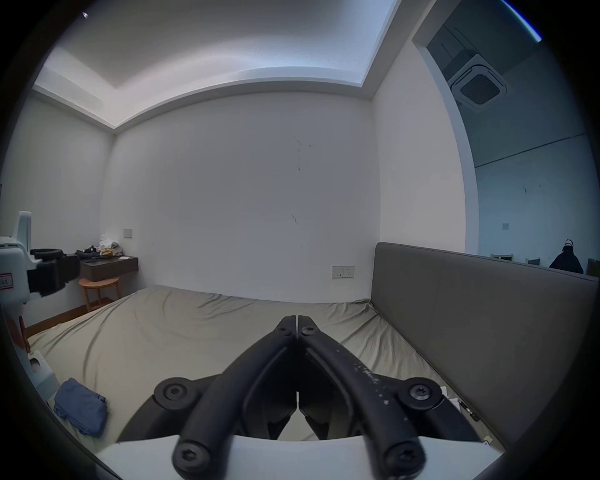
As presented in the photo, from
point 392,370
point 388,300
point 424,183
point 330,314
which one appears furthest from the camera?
point 330,314

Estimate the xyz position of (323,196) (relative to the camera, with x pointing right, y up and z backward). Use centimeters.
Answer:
(18.2, 33.9, -132.3)

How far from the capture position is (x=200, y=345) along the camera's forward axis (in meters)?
0.672

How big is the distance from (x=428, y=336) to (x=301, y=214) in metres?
1.120

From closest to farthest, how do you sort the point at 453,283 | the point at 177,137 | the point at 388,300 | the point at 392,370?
1. the point at 453,283
2. the point at 392,370
3. the point at 388,300
4. the point at 177,137

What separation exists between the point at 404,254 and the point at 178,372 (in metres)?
1.218

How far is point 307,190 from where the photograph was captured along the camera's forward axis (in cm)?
132.0

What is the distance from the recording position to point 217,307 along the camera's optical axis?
43.88 inches

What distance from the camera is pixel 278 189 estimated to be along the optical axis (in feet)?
4.329

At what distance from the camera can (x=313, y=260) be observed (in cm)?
134.2

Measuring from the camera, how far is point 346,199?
1.324 m

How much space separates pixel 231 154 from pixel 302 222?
0.832 m

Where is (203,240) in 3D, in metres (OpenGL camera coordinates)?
(-0.796, -0.001, -1.328)

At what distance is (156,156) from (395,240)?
229.4 cm

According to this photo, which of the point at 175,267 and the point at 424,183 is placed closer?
the point at 424,183

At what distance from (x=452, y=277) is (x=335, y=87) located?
1694 millimetres

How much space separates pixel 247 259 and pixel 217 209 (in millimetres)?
476

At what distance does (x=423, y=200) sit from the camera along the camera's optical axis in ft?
2.573

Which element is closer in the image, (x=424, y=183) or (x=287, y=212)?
(x=424, y=183)

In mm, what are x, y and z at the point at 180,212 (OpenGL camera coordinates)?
(-1051, 243, -1316)

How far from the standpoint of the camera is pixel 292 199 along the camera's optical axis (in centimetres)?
132.3

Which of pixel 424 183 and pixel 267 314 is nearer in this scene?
pixel 424 183

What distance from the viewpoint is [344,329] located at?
0.941 meters
